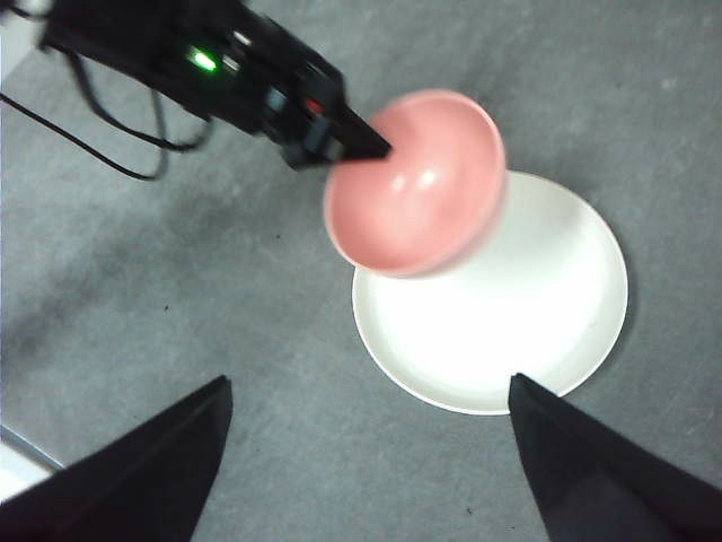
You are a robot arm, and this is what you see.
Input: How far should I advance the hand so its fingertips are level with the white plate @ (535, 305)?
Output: Around 9.7 in to go.
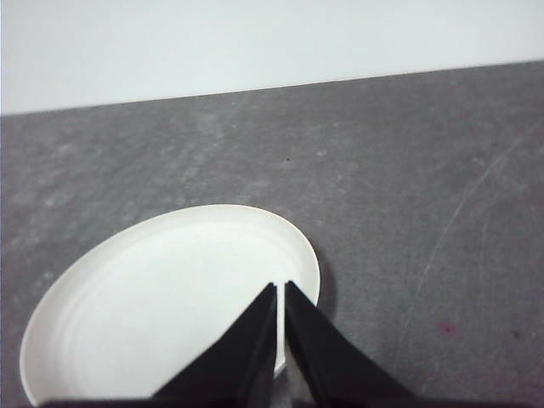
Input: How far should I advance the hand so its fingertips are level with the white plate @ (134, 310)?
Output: Around 5.4 in to go.
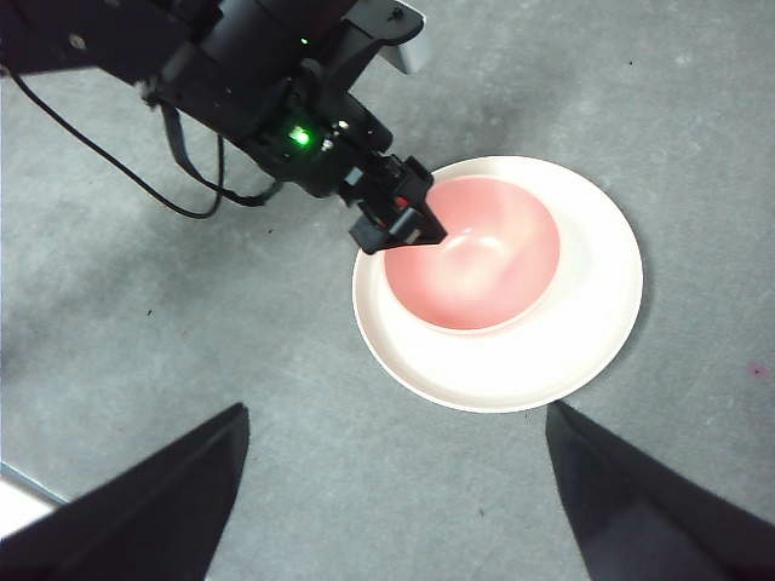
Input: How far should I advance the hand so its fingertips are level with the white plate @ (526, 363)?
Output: Around 8.9 in to go.
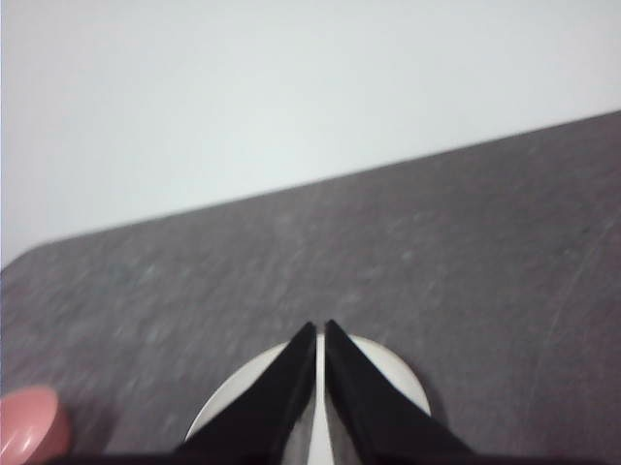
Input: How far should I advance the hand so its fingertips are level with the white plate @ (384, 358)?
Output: Around 8.1 in to go.
